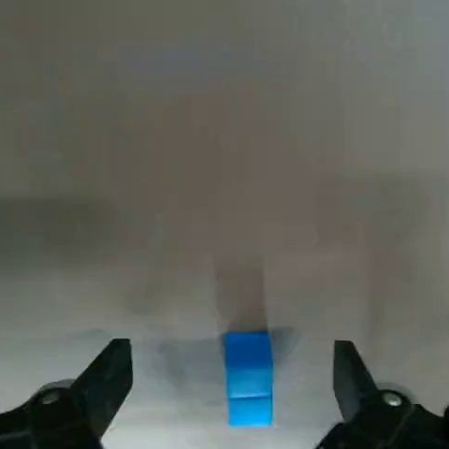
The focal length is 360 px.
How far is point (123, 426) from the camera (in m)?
0.180
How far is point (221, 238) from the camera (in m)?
0.140
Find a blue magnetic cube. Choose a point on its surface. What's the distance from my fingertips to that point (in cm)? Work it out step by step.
Where the fingertips would meet: pixel (235, 347), depth ~ 15.6 cm
Blue magnetic cube: pixel (249, 360), depth ~ 15.2 cm
Forward = object depth - fingertip depth = 15.2 - 15.6 = -0.4 cm
Right of the fingertips ~ 0.6 cm
Down from the fingertips ~ 0.4 cm
Total distance = sqrt(forward**2 + right**2 + down**2) = sqrt((-0.4)**2 + 0.6**2 + 0.4**2) = 0.8 cm
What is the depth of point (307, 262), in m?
0.147
